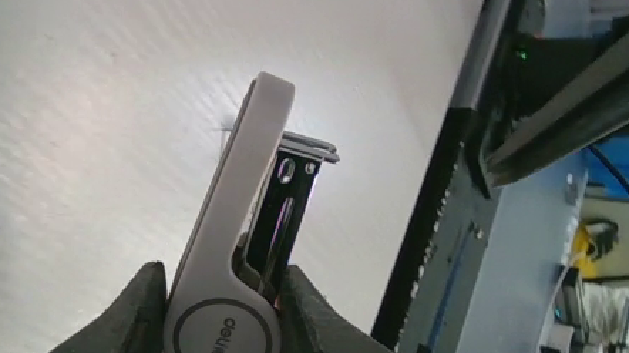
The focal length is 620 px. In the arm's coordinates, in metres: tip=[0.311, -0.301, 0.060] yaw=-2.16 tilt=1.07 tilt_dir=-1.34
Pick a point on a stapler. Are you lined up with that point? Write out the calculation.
Stapler: pixel (219, 325)
Going straight down, the gripper lands at: (86, 245)
Offset right in the picture ≈ -0.019 m (measured in the arm's xy plane; from this camera angle, the point appears right of the landing spot)
Offset up in the picture ≈ -0.003 m
Picture right, in the arm's axes = (cos(yaw), sin(yaw)) = (cos(-2.16), sin(-2.16)) = (-0.556, -0.831)
Picture up, in the arm's axes = (-sin(yaw), cos(yaw)) = (0.831, -0.556)
Move = offset right × picture right + offset up × picture up = -0.019 × (-0.556, -0.831) + (-0.003) × (0.831, -0.556) = (0.008, 0.017) m
Target = tip + move = (0.311, -0.301) + (0.008, 0.017) = (0.319, -0.284) m
Length of the move = √(0.008² + 0.017²) = 0.019 m
Lined up (within 0.02 m)? 0.019 < 0.02, so yes
